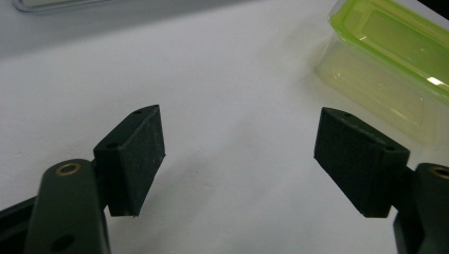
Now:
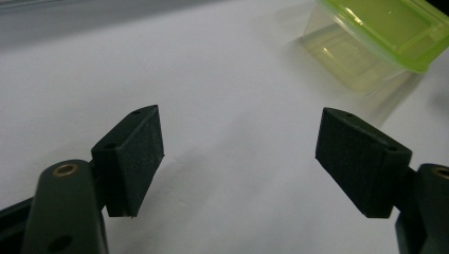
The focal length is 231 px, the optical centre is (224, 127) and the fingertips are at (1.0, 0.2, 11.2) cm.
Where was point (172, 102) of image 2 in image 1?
[179, 104]
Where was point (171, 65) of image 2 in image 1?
[180, 70]
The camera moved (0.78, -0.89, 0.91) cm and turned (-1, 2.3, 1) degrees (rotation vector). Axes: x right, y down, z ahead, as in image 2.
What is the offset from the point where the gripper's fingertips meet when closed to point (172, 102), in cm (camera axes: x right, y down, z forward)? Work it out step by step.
Same point in image 1: (179, 104)
Lens distortion: small
Without the rotation = (179, 104) rotated by (1, -2.3, -1) degrees = (169, 101)
Disparity in x = 169 - 172 = -3 px, too small to triangulate
Depth ≈ 15.4 cm
Right of the camera = (x - centre x) · depth / focal length = (172 - 224) · 15.4 / 231 = -3.5 cm
Down from the camera = (y - centre y) · depth / focal length = (102 - 127) · 15.4 / 231 = -1.7 cm
From the fingertips = (right, down, depth) - fingertips = (-3.5, -1.7, 15.4) - (1.0, 0.2, 11.2) = (-4.5, -1.9, 4.2) cm
Would the fingertips close on that exact spot? no
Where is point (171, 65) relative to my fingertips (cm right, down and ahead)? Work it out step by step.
Same point in image 1: (180, 70)
Lens distortion: small
Without the rotation = (180, 70) rotated by (1, -2.3, -1) degrees = (169, 66)
Disparity in x = 169 - 171 = -2 px, too small to triangulate
Depth ≈ 17.2 cm
Right of the camera = (x - centre x) · depth / focal length = (171 - 224) · 17.2 / 231 = -3.9 cm
Down from the camera = (y - centre y) · depth / focal length = (65 - 127) · 17.2 / 231 = -4.6 cm
From the fingertips = (right, down, depth) - fingertips = (-3.9, -4.6, 17.2) - (1.0, 0.2, 11.2) = (-4.9, -4.8, 6.0) cm
Would the fingertips close on that exact spot? no
